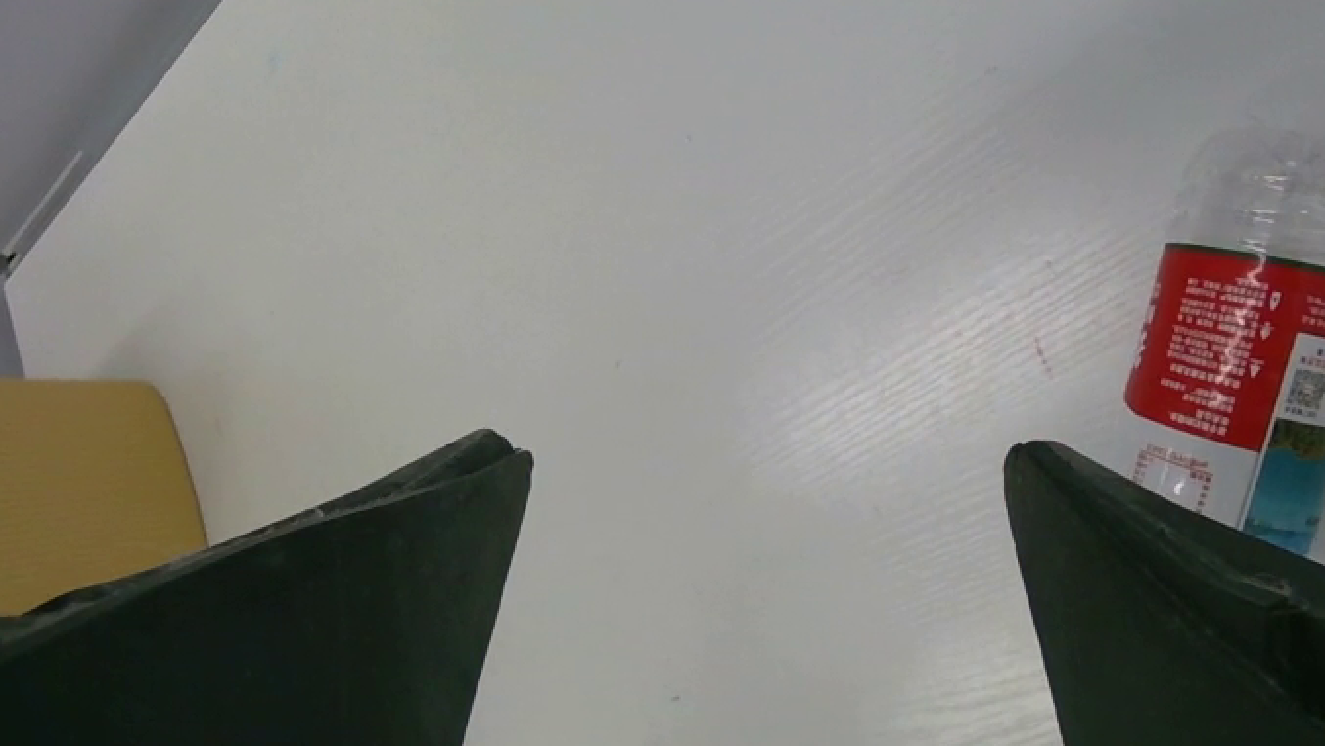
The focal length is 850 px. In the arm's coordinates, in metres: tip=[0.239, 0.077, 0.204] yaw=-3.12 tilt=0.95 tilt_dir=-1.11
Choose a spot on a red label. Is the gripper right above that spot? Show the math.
Red label: at (1235, 300)
Spot straight below the gripper: (1035, 375)
Error right in the picture ≈ 0.070 m
Error up in the picture ≈ 0.029 m
Picture right, in the arm's axes = (cos(yaw), sin(yaw)) = (cos(-3.12), sin(-3.12)) = (-1.000, -0.022)
Picture up, in the arm's axes = (-sin(yaw), cos(yaw)) = (0.022, -1.000)
Move = error right * picture right + error up * picture up = 0.070 * (-1.000, -0.022) + 0.029 * (0.022, -1.000) = (-0.069, -0.031) m
Goal = tip + move = (0.239, 0.077) + (-0.069, -0.031) = (0.170, 0.046) m
Distance to move = sqrt((-0.069)^2 + (-0.031)^2) = 0.076 m
Lined up (within 0.02 m)? 0.076 >= 0.02, so no
